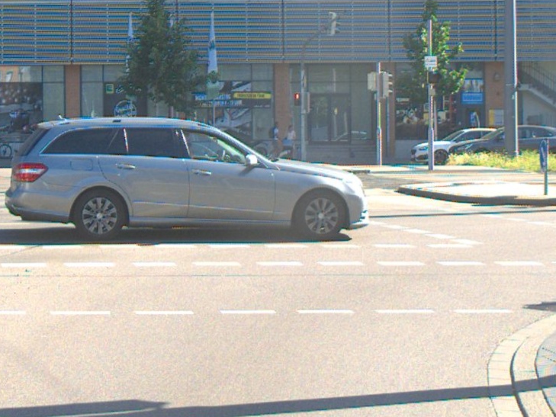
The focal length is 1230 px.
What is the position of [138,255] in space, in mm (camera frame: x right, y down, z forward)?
(-1586, 509, 14002)

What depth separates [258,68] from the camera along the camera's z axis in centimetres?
6314

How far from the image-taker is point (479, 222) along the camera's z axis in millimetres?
18999

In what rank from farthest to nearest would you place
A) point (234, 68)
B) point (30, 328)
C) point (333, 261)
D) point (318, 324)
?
point (234, 68), point (333, 261), point (318, 324), point (30, 328)

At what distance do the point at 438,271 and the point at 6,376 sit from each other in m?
6.54

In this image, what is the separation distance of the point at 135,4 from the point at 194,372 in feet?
181

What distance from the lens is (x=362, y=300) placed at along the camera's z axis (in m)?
11.1

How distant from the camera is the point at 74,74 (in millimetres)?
62111

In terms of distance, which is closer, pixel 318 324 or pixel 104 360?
pixel 104 360

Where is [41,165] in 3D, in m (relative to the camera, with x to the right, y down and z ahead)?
(-2.97, -0.51, 15.31)

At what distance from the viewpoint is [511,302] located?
36.9ft

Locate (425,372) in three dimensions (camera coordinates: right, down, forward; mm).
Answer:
(946, 1006, 8217)

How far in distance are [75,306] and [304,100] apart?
4504 centimetres

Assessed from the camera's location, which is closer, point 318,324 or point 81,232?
point 318,324

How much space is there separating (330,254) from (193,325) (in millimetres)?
5096

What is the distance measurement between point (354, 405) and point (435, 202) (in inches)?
642

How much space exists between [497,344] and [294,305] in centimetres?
204

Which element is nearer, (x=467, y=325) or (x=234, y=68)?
(x=467, y=325)

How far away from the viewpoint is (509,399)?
291 inches

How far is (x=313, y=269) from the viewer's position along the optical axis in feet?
42.5

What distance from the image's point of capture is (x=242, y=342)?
29.2 feet

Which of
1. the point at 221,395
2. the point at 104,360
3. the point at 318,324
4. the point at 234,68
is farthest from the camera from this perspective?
the point at 234,68

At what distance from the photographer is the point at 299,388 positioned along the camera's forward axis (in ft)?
24.3
